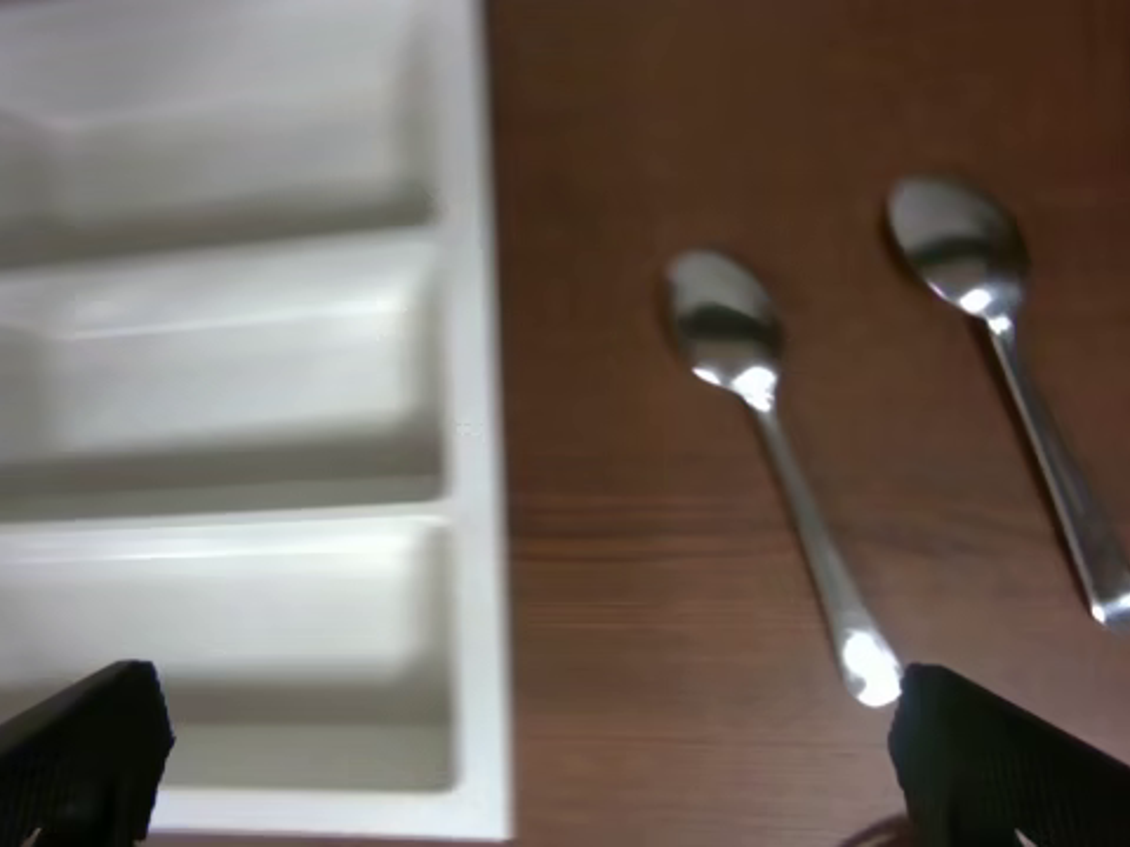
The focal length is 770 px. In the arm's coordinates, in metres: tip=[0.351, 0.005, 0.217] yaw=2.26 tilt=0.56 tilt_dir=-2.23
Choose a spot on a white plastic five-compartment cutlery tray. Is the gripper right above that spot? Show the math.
White plastic five-compartment cutlery tray: at (137, 450)
Going straight down, the gripper lands at: (598, 568)
Gap right in the image ~ -0.208 m
Gap up in the image ~ 0.050 m
Image right, in the arm's axes = (cos(yaw), sin(yaw)) = (cos(2.26), sin(2.26)) = (-0.636, 0.772)
Image up, in the arm's axes = (-sin(yaw), cos(yaw)) = (-0.772, -0.636)
Move = gap right * image right + gap up * image up = -0.208 * (-0.636, 0.772) + 0.050 * (-0.772, -0.636) = (0.094, -0.192) m
Target = tip + move = (0.351, 0.005) + (0.094, -0.192) = (0.445, -0.187) m
Length of the move = sqrt(0.094**2 + (-0.192)**2) = 0.214 m
Lined up (within 0.02 m)? 0.214 >= 0.02, so no
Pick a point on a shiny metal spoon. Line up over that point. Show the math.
Shiny metal spoon: at (728, 332)
Going straight down, the gripper lands at: (598, 568)
Gap right in the image ~ 0.054 m
Gap up in the image ~ 0.095 m
Image right, in the arm's axes = (cos(yaw), sin(yaw)) = (cos(2.26), sin(2.26)) = (-0.636, 0.772)
Image up, in the arm's axes = (-sin(yaw), cos(yaw)) = (-0.772, -0.636)
Move = gap right * image right + gap up * image up = 0.054 * (-0.636, 0.772) + 0.095 * (-0.772, -0.636) = (-0.108, -0.019) m
Target = tip + move = (0.351, 0.005) + (-0.108, -0.019) = (0.243, -0.014) m
Length of the move = sqrt((-0.108)**2 + (-0.019)**2) = 0.110 m
Already lined up (within 0.02 m)? 0.110 >= 0.02, so no
